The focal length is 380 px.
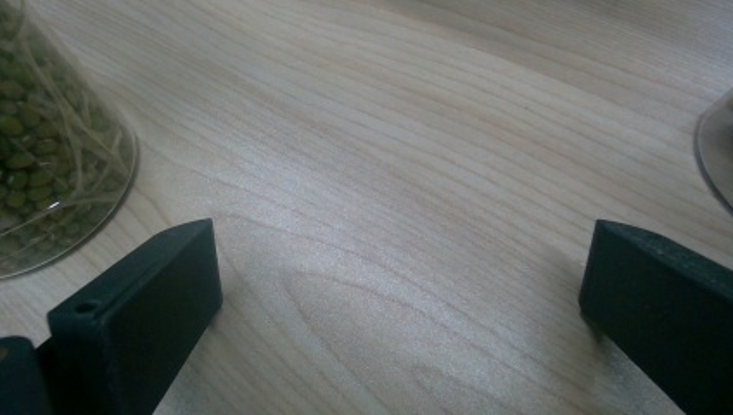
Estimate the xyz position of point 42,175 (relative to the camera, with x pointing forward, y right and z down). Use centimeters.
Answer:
(10.2, -8.8, -0.9)

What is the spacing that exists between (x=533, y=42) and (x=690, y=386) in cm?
13.3

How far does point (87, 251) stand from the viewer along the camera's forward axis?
11.7 centimetres

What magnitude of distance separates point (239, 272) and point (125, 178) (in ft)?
0.177

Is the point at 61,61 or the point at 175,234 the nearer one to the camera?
the point at 175,234

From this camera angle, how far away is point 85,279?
0.113 meters

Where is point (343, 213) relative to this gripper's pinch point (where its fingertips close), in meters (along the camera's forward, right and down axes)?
(0.007, -0.016, -0.005)

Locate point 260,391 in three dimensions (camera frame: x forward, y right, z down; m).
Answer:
(0.097, -0.027, 0.048)

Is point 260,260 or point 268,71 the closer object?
point 260,260

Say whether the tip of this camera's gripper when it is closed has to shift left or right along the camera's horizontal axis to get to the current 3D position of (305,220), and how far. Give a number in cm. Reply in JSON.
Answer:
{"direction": "left", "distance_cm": 2.8}

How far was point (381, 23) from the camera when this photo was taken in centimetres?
16.1

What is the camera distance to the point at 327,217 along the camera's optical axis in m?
0.119

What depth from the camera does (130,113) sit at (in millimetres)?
141

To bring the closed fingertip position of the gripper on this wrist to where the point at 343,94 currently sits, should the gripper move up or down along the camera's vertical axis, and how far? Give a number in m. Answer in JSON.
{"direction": "up", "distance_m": 0.049}

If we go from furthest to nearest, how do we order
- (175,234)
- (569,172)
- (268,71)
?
(268,71) → (569,172) → (175,234)

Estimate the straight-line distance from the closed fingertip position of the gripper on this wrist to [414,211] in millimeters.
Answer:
10

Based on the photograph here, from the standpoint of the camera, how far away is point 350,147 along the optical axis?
0.428 ft

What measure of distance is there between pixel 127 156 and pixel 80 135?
19 millimetres

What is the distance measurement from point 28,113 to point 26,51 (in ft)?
0.049

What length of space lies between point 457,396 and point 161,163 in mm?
119

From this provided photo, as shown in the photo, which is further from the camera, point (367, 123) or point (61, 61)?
point (367, 123)

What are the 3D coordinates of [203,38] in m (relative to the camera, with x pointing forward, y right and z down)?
(0.159, -0.069, -0.072)

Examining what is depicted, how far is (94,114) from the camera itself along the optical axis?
11.3 centimetres

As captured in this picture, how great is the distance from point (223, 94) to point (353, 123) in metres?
0.052

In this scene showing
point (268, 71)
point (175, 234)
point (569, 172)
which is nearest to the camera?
point (175, 234)

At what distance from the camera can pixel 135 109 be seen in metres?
0.142

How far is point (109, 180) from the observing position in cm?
12.0
